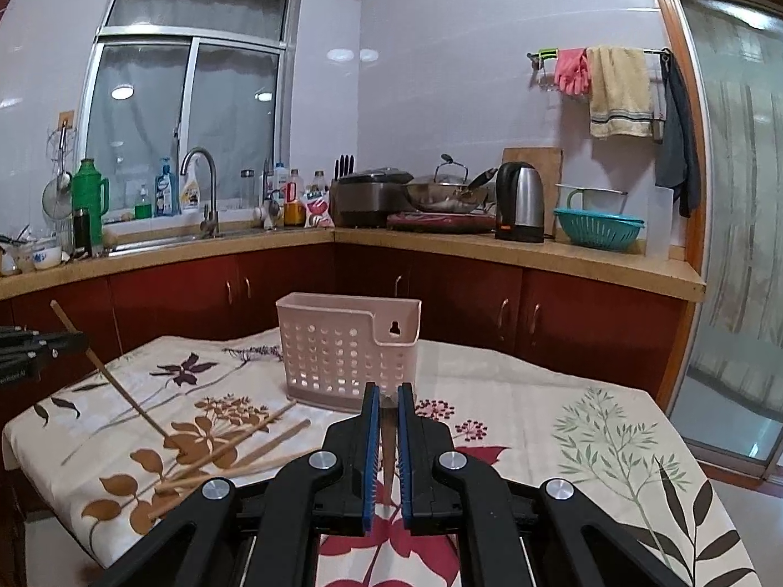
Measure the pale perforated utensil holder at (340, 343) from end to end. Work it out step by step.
Actual size ≈ 16.0 cm
Edges: (342, 411), (349, 295)
Size in pixels = √((349 − 342)² + (411 − 295)²) = 116 px
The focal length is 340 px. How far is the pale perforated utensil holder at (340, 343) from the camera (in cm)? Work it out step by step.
Distance = focal length × actual size / size in pixels = 340 × 16.0 / 116 = 46.9 cm
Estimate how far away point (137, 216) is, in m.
1.146
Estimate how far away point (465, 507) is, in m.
0.060
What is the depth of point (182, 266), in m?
0.852
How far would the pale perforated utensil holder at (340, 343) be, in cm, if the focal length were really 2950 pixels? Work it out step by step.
Distance = focal length × actual size / size in pixels = 2950 × 16.0 / 116 = 406.9 cm
